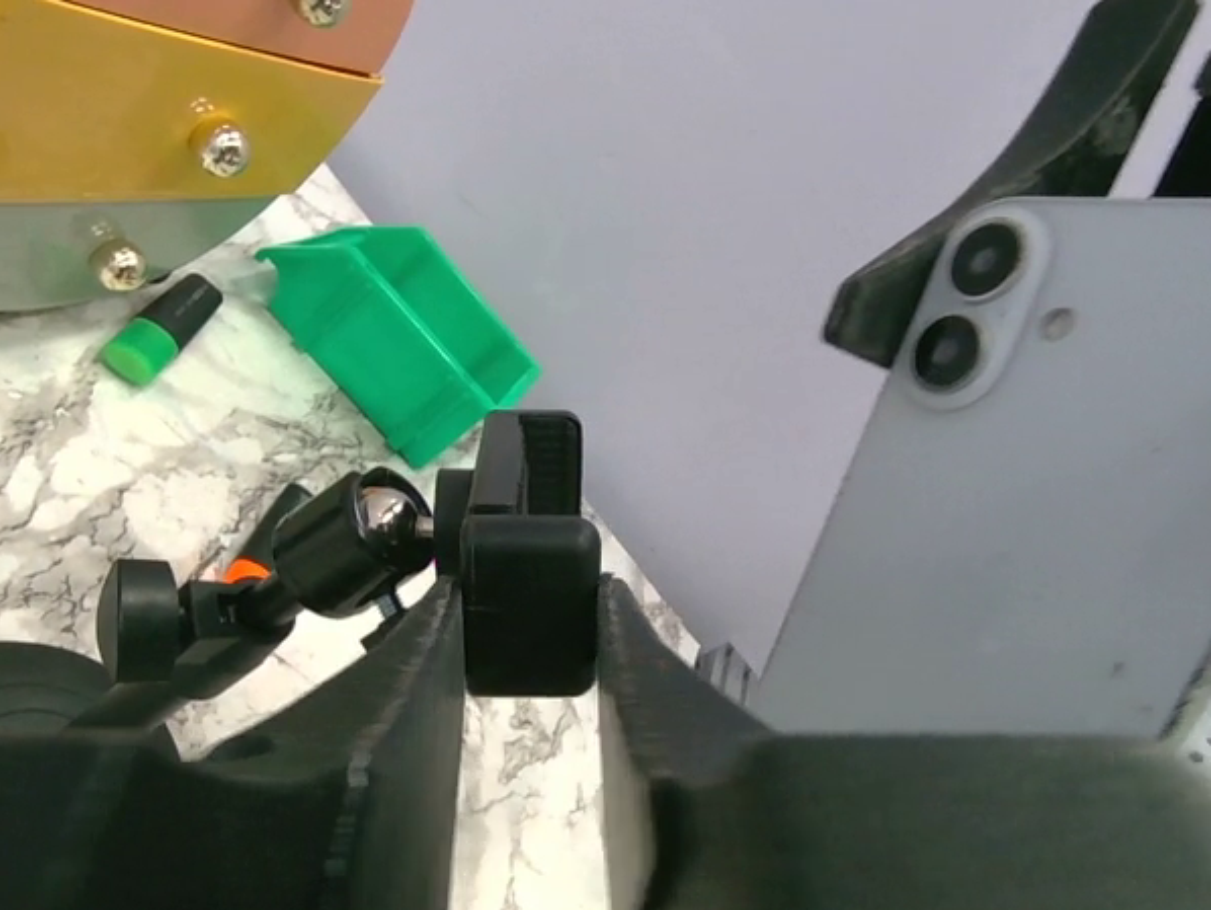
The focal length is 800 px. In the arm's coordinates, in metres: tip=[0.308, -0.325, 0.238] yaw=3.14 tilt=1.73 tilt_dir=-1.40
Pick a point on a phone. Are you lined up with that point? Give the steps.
Phone: pixel (1005, 578)
Spot straight below the gripper: (533, 597)
Gap right in the image ≈ 0.049 m
Gap up in the image ≈ -0.007 m, after correcting for the viewing angle (in raw pixels, the point is above the landing spot)
Image right, in the arm's axes = (cos(yaw), sin(yaw)) = (cos(3.14), sin(3.14)) = (-1.000, 0.002)
Image up, in the arm's axes = (-sin(yaw), cos(yaw)) = (-0.002, -1.000)
Move = gap right · image right + gap up · image up = 0.049 · (-1.000, 0.002) + (-0.007) · (-0.002, -1.000) = (-0.049, 0.007) m
New position = tip + move = (0.308, -0.325) + (-0.049, 0.007) = (0.259, -0.318) m
Distance to move = √((-0.049)² + 0.007²) = 0.049 m
Lined up (within 0.02 m)? 0.049 ≥ 0.02, so no
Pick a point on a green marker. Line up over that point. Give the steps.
Green marker: pixel (146, 345)
Spot straight below the gripper: (533, 597)
Gap right in the image ≈ -0.090 m
Gap up in the image ≈ 0.256 m
Image right, in the arm's axes = (cos(yaw), sin(yaw)) = (cos(3.14), sin(3.14)) = (-1.000, 0.002)
Image up, in the arm's axes = (-sin(yaw), cos(yaw)) = (-0.002, -1.000)
Move = gap right · image right + gap up · image up = -0.090 · (-1.000, 0.002) + 0.256 · (-0.002, -1.000) = (0.089, -0.256) m
New position = tip + move = (0.308, -0.325) + (0.089, -0.256) = (0.397, -0.581) m
Distance to move = √(0.089² + (-0.256)²) = 0.271 m
Lined up before moving (within 0.02 m)? 0.271 ≥ 0.02, so no
